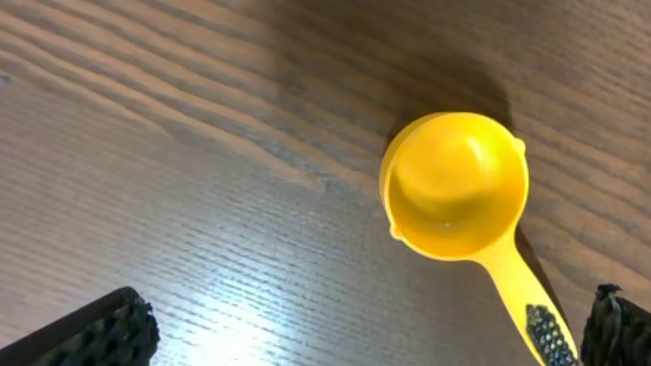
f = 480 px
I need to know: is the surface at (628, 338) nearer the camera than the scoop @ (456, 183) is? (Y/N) Y
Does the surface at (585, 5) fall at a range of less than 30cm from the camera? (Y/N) Y
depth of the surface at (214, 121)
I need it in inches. 9in
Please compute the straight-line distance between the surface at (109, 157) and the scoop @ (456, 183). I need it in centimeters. 16cm
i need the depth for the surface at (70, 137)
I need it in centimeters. 23cm
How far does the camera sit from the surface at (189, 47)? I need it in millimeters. 227mm
